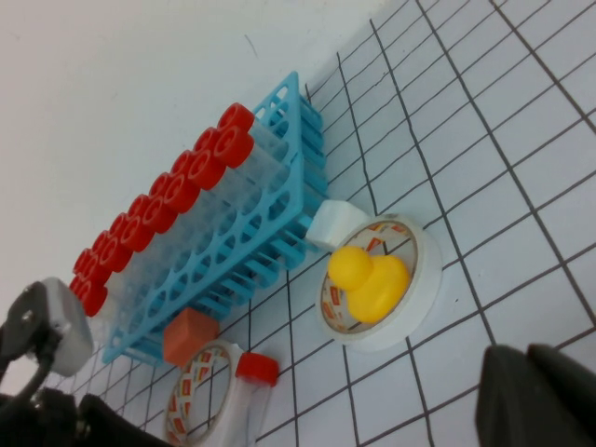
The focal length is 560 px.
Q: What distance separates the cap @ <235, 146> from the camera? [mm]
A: 414
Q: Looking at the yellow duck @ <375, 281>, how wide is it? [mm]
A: 46
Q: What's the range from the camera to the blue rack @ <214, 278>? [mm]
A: 452
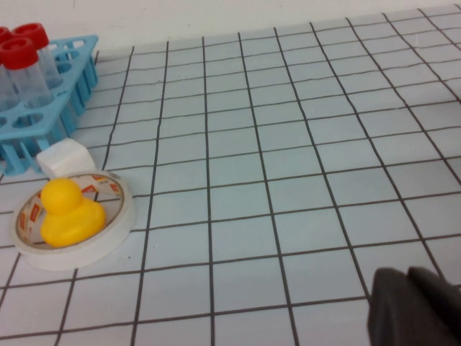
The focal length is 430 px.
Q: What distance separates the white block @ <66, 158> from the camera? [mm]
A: 369
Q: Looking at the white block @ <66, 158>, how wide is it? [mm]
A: 41
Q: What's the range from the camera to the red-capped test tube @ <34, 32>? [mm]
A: 385
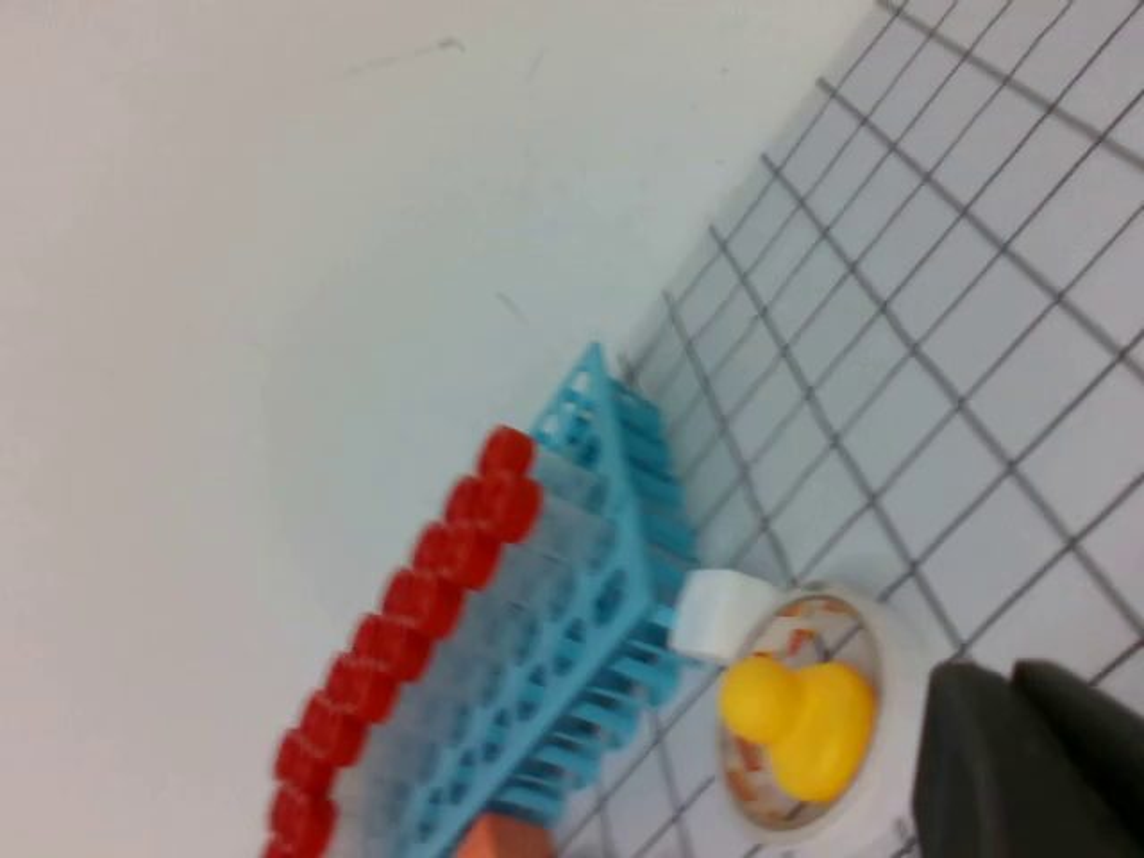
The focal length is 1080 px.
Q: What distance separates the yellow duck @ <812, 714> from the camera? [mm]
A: 351
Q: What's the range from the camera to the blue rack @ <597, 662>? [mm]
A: 439
